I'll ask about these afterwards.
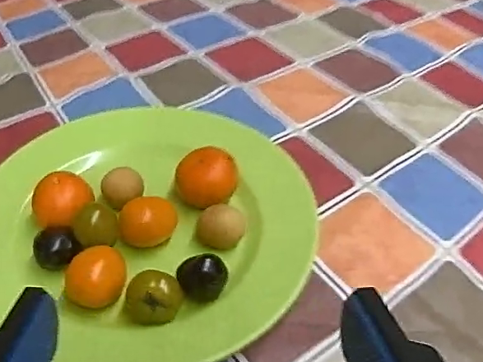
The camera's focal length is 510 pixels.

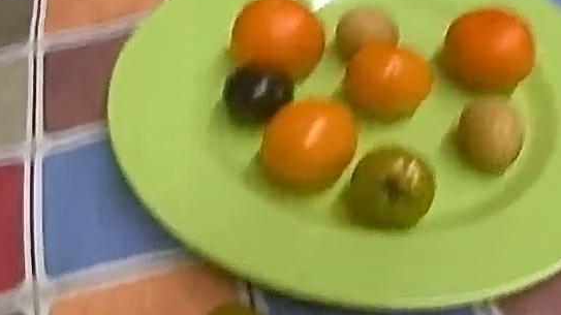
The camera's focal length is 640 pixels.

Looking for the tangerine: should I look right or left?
right
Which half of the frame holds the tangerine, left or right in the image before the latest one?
left
